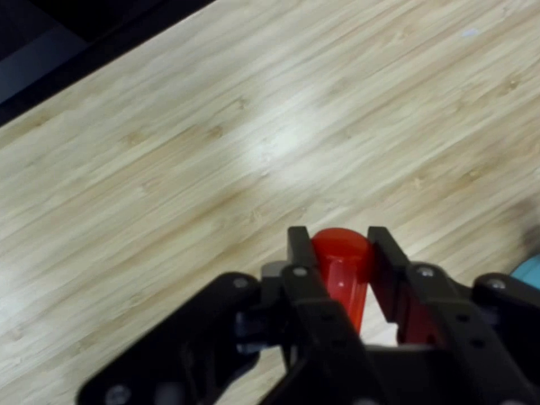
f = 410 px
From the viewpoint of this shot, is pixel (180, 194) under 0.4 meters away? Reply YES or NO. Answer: YES
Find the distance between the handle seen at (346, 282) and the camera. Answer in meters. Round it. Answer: 0.16 meters
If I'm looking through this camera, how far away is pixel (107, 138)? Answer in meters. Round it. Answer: 0.24 meters
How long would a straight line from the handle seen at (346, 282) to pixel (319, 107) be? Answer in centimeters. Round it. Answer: 13 centimeters
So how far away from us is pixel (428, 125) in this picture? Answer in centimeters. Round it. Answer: 27 centimeters
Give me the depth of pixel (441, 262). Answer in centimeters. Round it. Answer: 30 centimeters
